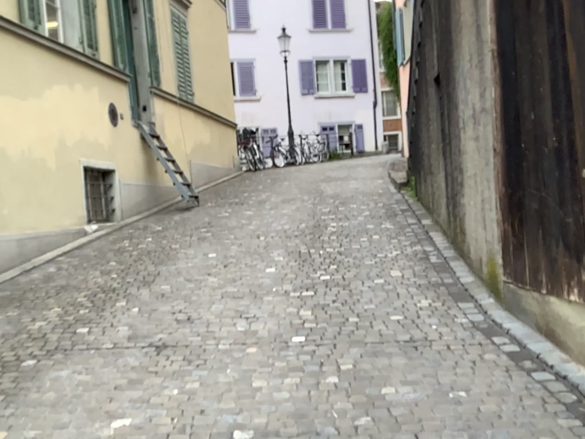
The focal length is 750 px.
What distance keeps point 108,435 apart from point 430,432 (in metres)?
1.53

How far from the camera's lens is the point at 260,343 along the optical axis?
4.90 meters

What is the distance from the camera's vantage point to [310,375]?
4252 millimetres

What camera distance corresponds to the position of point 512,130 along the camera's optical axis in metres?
4.99

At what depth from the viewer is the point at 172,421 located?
146 inches

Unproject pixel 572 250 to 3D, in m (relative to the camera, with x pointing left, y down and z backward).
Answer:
(-1.53, 0.17, -4.18)

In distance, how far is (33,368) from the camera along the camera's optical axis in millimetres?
4614

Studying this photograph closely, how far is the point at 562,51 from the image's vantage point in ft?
13.4

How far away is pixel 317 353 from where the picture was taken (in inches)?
182

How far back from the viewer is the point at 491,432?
11.4 ft

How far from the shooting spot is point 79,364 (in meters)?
4.63

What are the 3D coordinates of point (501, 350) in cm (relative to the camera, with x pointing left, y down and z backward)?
(-126, 79, -455)

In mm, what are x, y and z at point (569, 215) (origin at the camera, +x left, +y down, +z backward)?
(-1512, -20, -4178)
